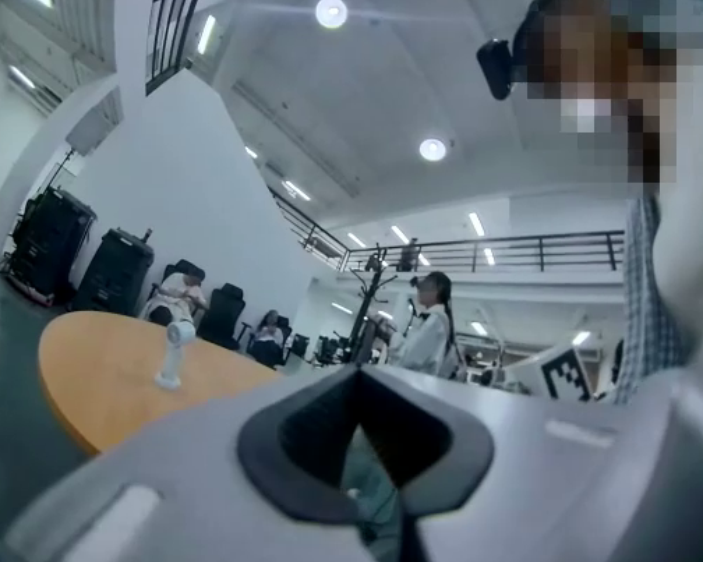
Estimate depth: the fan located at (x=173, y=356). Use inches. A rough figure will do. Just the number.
15
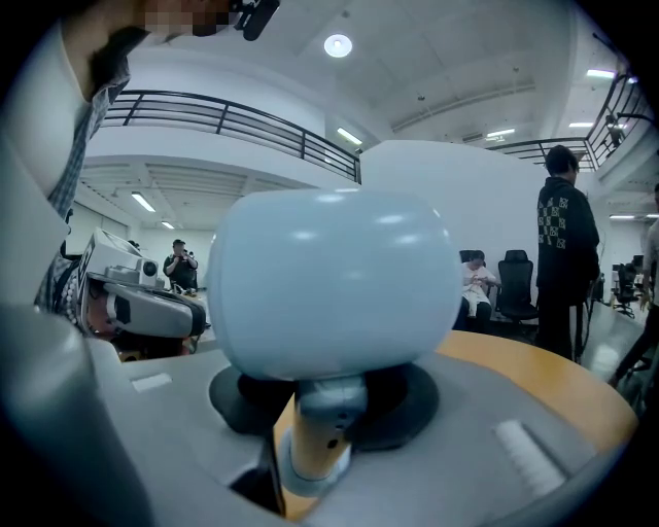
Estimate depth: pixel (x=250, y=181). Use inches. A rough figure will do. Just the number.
86
